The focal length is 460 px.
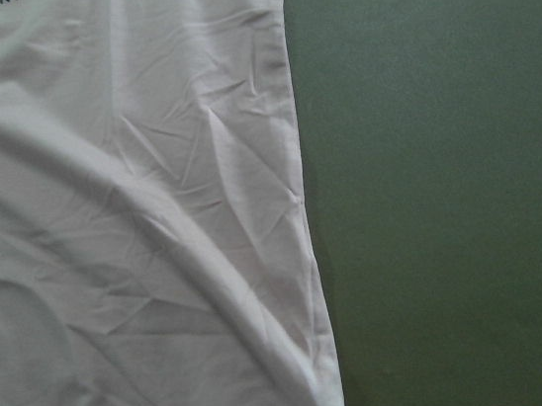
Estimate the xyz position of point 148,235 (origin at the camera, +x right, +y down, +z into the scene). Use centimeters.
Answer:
(-6.6, 1.8, 25.2)

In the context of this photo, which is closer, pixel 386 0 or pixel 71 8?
pixel 386 0

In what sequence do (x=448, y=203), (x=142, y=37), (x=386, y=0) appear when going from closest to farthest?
(x=448, y=203)
(x=386, y=0)
(x=142, y=37)

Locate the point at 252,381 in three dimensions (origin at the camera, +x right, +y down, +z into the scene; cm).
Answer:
(-0.9, 8.7, 22.5)

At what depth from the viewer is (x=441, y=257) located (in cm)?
22.2

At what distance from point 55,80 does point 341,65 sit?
17.8 cm

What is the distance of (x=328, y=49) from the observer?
26.1 centimetres

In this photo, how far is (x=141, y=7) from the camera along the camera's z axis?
289mm

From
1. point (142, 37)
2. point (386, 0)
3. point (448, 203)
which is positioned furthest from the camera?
point (142, 37)

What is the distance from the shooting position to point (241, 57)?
27.1 centimetres

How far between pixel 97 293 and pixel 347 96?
0.573 ft

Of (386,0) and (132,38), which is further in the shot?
(132,38)

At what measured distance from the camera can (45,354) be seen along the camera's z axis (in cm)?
25.0

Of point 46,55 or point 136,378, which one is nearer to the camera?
point 136,378

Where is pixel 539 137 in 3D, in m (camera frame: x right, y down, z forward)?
(0.136, -0.033, 0.226)

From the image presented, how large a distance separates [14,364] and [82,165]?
0.114 meters

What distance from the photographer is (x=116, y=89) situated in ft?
0.914

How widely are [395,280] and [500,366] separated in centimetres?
6.0

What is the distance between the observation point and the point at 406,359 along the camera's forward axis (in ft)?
0.705

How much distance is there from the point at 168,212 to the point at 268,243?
5.8 centimetres

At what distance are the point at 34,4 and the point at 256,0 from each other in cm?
15.3

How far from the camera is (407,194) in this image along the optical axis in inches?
9.16

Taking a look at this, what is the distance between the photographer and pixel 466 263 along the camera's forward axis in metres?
0.219
